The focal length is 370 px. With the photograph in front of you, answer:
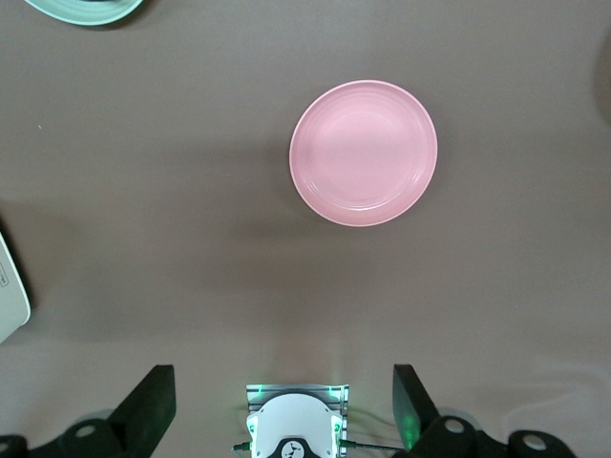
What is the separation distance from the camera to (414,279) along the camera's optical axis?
605 millimetres

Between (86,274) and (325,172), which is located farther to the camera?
(86,274)

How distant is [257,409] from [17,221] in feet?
1.728

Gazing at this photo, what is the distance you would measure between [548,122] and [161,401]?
572 millimetres

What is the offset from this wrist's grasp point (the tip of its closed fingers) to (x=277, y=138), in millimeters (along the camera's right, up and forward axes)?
(-32, 192, 344)

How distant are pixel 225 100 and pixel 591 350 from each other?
2.503 ft

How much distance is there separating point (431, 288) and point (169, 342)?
1.521 feet

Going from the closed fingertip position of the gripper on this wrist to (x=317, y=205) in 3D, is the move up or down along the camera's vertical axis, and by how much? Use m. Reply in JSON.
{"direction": "up", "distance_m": 0.102}

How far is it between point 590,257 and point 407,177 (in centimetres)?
34.2

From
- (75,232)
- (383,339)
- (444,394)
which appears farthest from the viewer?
(444,394)

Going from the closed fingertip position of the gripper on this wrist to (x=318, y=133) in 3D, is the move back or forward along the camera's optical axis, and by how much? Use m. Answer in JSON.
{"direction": "forward", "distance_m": 0.336}

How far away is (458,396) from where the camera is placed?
2.353 feet

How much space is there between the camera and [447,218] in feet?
1.841

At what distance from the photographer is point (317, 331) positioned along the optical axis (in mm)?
646

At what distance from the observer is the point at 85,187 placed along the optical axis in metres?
0.532

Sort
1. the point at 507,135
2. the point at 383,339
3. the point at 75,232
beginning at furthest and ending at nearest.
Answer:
the point at 383,339 > the point at 75,232 > the point at 507,135

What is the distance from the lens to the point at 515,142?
0.514 meters

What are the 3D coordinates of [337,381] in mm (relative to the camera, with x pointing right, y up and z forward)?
(55, -279, 695)

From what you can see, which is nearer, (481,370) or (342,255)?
(342,255)

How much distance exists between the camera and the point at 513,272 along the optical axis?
60.1 cm

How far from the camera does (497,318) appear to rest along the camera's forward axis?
0.640 metres

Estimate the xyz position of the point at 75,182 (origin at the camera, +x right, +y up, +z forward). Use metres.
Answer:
(-0.335, 0.073, 0.529)

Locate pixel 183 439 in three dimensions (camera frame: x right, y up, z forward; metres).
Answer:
(-0.258, -0.427, 0.759)

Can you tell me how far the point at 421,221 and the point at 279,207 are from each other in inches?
8.53

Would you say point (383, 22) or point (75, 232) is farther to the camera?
point (75, 232)

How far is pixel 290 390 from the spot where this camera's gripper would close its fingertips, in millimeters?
591

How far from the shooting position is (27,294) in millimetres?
605
